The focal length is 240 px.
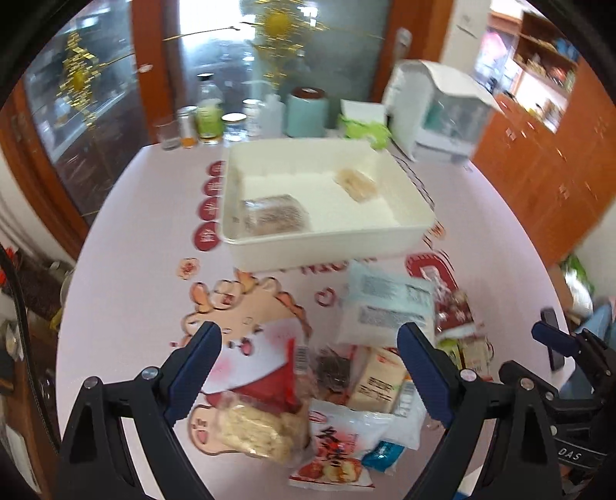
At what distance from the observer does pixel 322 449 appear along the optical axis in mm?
180

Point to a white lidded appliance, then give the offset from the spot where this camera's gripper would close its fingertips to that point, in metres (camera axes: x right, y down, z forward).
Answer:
(442,112), offset (0.353, -0.422, 0.320)

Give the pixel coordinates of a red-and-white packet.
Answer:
[335, 457]

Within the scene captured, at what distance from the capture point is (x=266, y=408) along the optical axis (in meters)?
0.23

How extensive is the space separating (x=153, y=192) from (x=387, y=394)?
57.4 centimetres

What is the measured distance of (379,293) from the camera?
1.020ft

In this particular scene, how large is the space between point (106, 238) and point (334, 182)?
0.50 metres

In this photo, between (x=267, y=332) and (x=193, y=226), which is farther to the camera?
(x=193, y=226)

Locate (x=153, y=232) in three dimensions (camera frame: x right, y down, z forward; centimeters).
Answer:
(-28.4, -5.2, 37.1)

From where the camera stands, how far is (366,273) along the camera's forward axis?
330 mm

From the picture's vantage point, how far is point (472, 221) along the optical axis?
0.47 m

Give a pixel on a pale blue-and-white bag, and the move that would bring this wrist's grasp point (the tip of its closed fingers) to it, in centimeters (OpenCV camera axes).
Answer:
(389, 307), offset (11.0, 2.8, 16.8)

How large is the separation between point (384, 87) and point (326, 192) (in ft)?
1.43

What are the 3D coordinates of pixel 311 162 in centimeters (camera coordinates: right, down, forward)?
(1.0, -20.4, 46.3)

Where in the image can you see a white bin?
(327, 250)

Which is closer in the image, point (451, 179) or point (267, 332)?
point (267, 332)

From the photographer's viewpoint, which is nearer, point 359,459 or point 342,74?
point 359,459

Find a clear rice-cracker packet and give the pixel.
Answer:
(253, 427)

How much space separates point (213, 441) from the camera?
0.21 meters

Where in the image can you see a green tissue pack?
(366,127)

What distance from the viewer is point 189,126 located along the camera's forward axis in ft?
1.60

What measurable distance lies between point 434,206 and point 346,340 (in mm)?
387

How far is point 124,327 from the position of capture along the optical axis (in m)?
0.27
